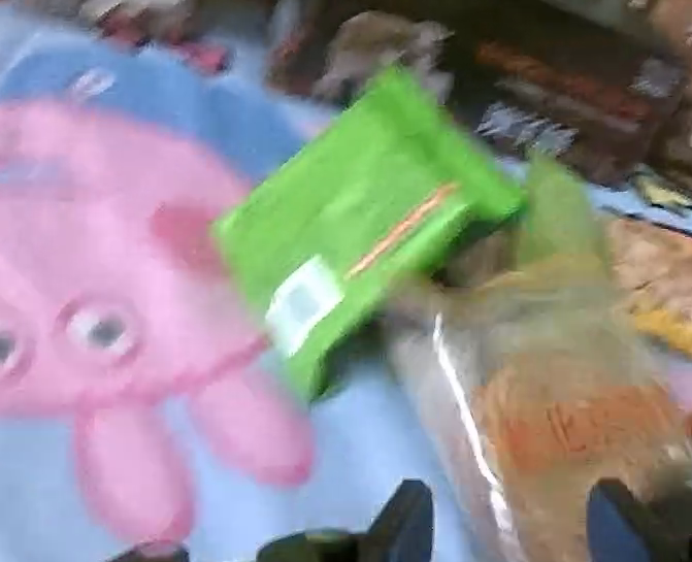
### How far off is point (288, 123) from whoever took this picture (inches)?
12.5 in

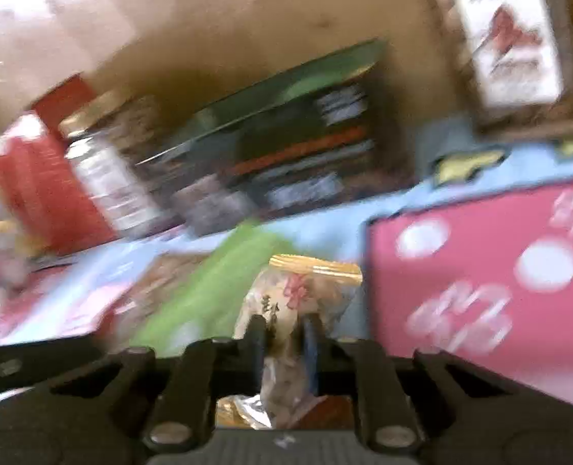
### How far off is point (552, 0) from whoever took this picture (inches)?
6.4 in

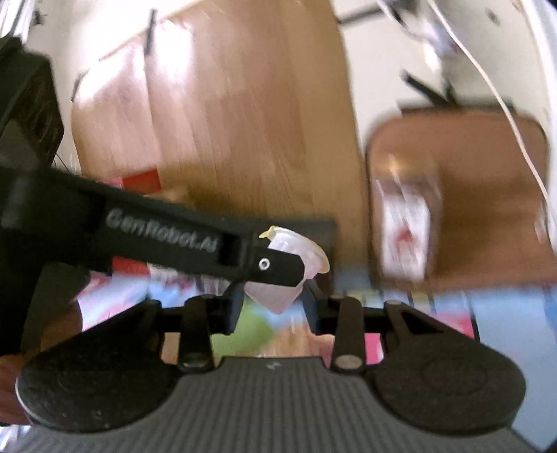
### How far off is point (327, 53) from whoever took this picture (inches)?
13.7 in

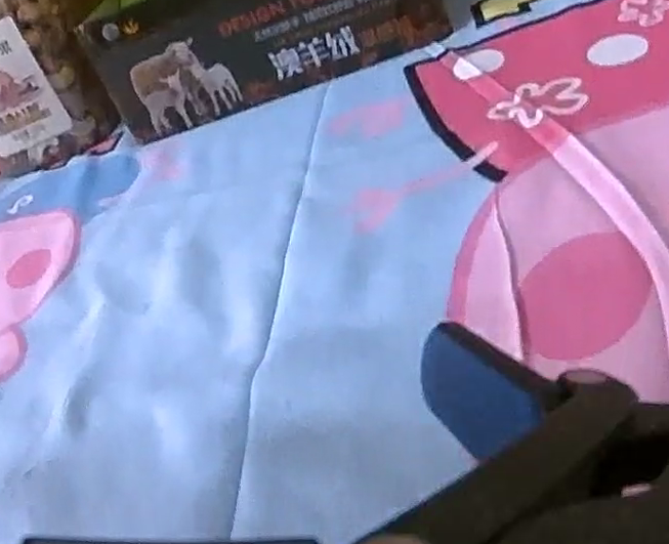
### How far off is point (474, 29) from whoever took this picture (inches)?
15.4 in

